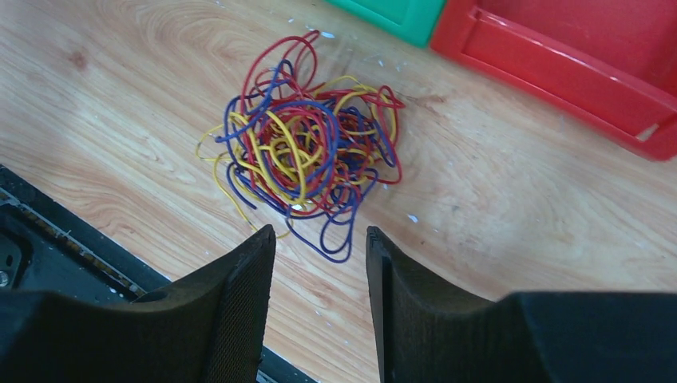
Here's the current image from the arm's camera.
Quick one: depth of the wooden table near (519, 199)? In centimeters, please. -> It's 19.7 cm away.
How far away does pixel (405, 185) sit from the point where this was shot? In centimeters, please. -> Somewhere near 21.2 cm.
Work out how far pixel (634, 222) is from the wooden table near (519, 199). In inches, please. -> About 2.3 in.
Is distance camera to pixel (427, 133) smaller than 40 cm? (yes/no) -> Yes.
